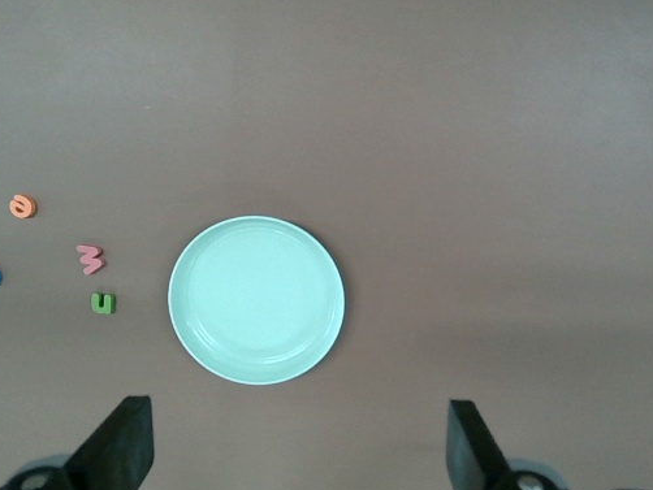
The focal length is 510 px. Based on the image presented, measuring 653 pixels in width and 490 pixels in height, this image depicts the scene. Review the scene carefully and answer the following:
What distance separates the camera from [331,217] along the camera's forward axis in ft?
1.881

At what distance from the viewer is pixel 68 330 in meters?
0.614

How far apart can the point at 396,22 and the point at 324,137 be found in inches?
5.65

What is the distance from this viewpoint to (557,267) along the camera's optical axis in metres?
0.574

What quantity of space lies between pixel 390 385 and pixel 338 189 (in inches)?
9.66

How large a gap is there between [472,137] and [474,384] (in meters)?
0.293

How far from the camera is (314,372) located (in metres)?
0.612

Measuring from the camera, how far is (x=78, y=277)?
0.600m

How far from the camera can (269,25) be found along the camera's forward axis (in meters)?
0.533

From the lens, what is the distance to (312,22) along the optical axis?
20.91 inches

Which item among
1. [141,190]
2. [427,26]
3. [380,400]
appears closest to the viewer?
[427,26]

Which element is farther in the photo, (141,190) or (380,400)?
(380,400)

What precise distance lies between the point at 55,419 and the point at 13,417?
5.3 cm

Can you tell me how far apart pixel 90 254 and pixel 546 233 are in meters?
0.527

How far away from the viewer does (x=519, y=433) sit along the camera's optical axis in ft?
2.024

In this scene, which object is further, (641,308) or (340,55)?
(641,308)

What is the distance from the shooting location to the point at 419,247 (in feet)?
1.890

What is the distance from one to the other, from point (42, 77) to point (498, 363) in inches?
24.30

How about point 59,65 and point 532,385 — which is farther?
point 532,385

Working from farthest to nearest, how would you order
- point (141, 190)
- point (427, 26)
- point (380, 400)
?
point (380, 400)
point (141, 190)
point (427, 26)

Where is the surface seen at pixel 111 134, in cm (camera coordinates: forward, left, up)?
(56.4, 24.1, 12.4)

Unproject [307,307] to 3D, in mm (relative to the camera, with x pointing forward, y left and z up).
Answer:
(590, 22, -72)

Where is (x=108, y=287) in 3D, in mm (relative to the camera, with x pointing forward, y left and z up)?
(601, 258, -50)
